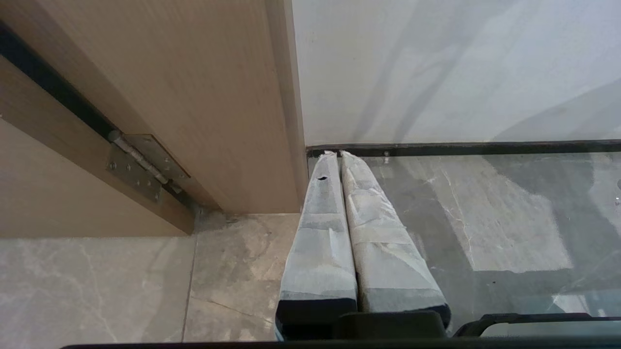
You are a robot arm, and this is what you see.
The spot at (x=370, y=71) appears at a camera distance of 0.55 meters.
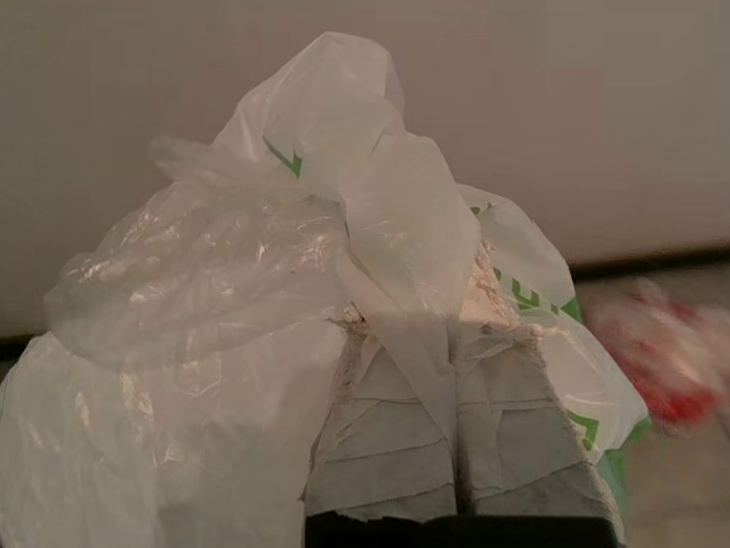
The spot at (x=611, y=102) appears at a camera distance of 0.55 meters.
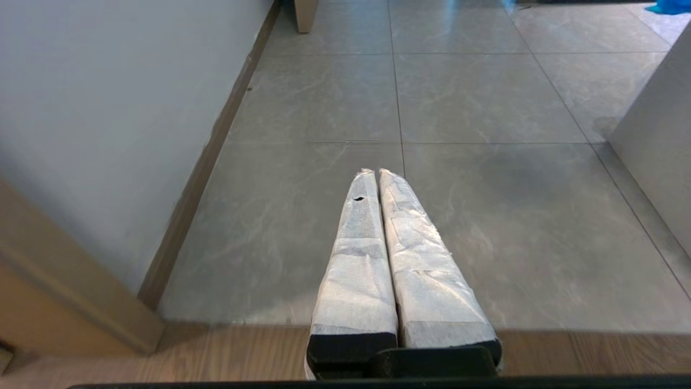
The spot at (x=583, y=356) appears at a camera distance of 0.70 meters.
